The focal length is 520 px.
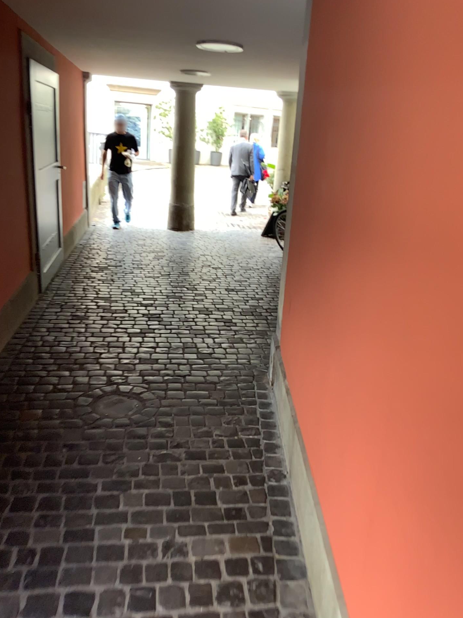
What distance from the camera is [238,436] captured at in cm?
252

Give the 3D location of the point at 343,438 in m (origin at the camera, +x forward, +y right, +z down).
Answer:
(1.43, 0.31, 0.36)

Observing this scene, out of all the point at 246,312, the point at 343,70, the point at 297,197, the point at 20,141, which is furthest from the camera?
the point at 246,312

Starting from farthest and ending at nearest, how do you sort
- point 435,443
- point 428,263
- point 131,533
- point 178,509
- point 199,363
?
point 199,363, point 178,509, point 131,533, point 428,263, point 435,443

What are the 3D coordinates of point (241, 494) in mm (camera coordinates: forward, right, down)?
(2106, 40, 753)

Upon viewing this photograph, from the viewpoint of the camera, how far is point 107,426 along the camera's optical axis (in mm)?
2500

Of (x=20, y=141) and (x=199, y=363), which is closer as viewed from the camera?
(x=199, y=363)

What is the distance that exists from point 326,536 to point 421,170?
1.11 meters

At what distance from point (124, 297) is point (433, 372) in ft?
12.9

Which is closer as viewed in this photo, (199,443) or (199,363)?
(199,443)

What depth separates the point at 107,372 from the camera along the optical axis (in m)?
3.05

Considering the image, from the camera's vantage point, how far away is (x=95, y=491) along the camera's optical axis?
204cm

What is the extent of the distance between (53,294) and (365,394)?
3748 millimetres

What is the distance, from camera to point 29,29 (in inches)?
149

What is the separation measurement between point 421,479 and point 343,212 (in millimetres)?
897

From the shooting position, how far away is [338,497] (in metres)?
1.44

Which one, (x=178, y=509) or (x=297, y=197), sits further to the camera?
(x=297, y=197)

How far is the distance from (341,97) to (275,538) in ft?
5.08

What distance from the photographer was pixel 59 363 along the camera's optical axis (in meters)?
3.14

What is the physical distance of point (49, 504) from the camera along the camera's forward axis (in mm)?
1946

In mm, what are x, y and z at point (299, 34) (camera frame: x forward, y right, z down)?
(3457, 461, -1851)

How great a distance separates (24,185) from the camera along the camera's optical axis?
368cm

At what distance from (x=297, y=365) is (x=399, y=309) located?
3.60 ft
